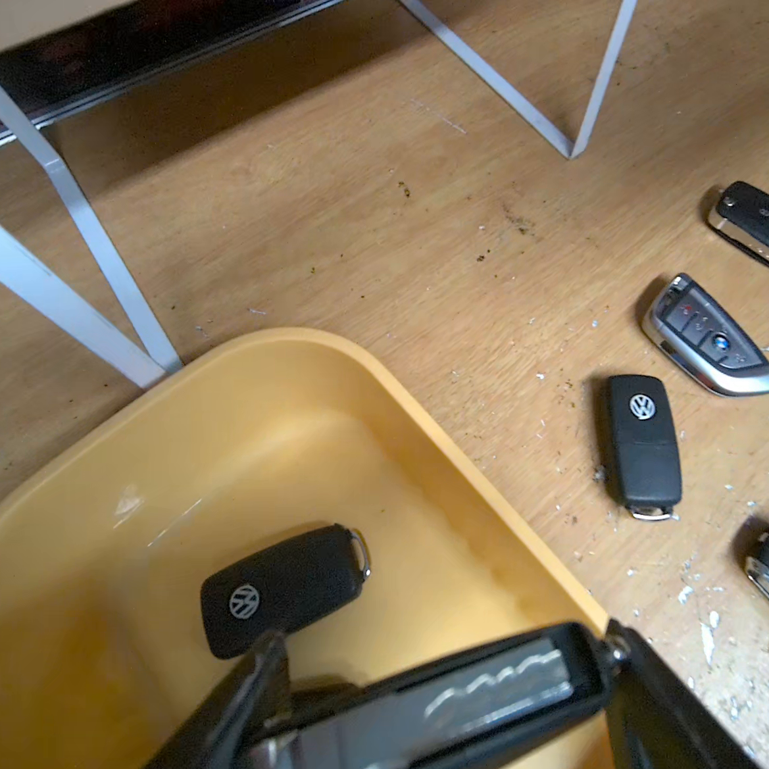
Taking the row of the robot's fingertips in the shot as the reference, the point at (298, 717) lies below it.
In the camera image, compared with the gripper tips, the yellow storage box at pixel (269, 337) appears higher.
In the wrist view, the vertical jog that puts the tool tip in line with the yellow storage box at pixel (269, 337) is 3cm up.
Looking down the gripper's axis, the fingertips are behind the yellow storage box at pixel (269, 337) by 10cm.
